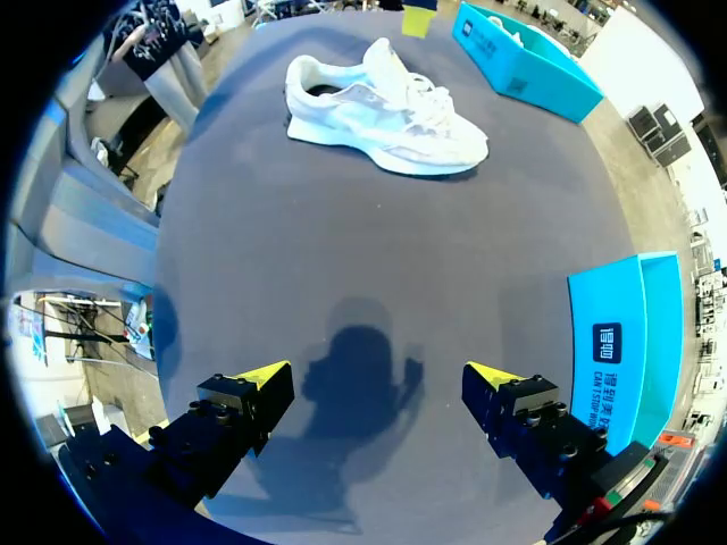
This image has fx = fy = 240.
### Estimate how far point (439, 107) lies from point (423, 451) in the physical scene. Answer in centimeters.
About 42.4cm

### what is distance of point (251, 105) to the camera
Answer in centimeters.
About 30.8cm

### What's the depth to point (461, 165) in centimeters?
About 27.9cm

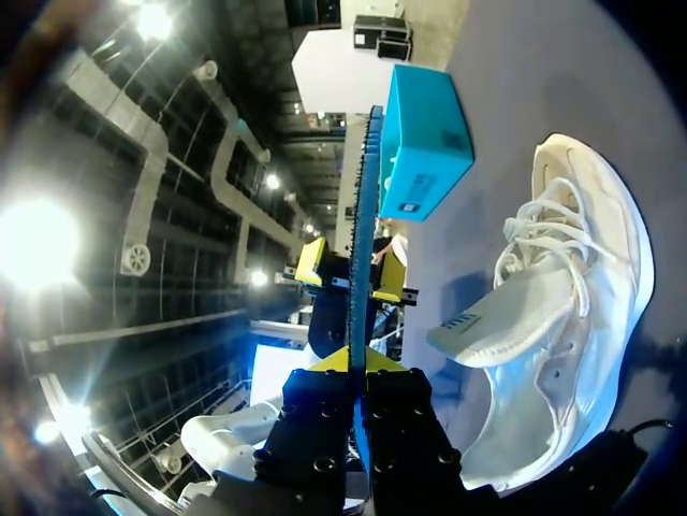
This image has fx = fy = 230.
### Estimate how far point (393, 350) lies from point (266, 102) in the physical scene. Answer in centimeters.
About 745.7cm

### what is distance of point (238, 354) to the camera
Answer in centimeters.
About 613.6cm

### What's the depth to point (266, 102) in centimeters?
About 529.0cm

